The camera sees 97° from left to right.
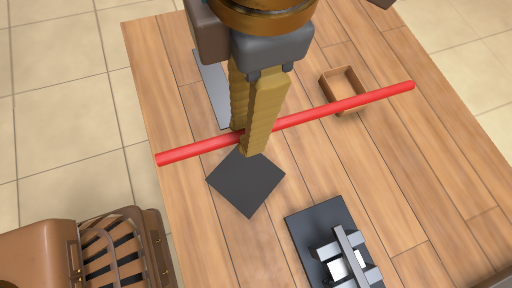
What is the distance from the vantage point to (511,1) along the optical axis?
2.181 meters

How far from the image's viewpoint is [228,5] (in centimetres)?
11.8

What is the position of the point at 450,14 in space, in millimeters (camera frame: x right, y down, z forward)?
(1760, -1172, 2062)

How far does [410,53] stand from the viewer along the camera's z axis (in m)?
0.781

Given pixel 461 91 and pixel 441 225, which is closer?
pixel 441 225

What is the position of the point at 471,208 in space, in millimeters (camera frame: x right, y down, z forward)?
(580, 174, 613)

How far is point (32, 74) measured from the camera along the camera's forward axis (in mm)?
1571

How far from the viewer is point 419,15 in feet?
6.658

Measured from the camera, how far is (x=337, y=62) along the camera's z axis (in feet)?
2.449

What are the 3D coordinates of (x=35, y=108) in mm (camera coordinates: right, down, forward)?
(-1442, -232, 1490)

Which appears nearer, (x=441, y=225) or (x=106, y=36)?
(x=441, y=225)

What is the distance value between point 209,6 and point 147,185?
1435 mm

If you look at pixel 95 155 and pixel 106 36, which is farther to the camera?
pixel 106 36

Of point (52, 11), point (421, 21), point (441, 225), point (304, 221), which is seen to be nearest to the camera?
point (304, 221)

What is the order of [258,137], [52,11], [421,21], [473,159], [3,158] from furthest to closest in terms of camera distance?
[421,21], [52,11], [3,158], [473,159], [258,137]

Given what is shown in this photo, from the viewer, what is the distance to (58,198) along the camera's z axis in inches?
51.90

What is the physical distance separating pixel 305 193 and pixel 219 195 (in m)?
0.223

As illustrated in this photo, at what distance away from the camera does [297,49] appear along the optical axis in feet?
0.485

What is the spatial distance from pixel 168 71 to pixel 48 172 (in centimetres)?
124.7

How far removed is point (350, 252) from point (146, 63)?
0.737 meters

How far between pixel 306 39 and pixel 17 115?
2054mm

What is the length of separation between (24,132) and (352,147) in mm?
1901

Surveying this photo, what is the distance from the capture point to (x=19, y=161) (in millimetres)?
1372
